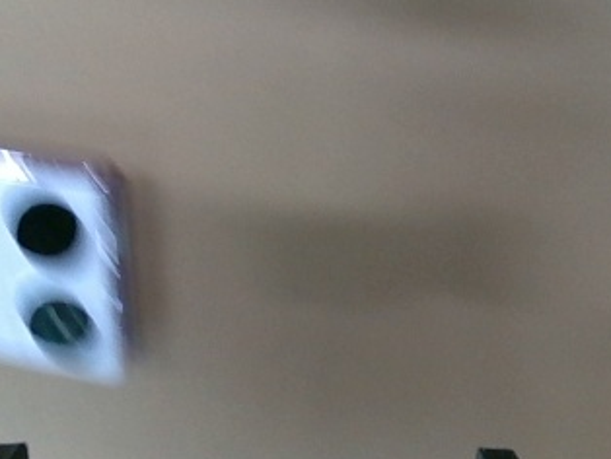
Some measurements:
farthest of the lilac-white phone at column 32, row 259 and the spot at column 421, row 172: the lilac-white phone at column 32, row 259
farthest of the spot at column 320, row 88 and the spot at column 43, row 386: the spot at column 43, row 386
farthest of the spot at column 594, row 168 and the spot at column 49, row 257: the spot at column 49, row 257
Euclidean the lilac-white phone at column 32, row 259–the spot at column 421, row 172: 15.0 cm
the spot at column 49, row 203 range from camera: 26.9 cm
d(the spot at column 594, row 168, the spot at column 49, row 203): 18.3 cm
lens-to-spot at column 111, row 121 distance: 25.8 cm
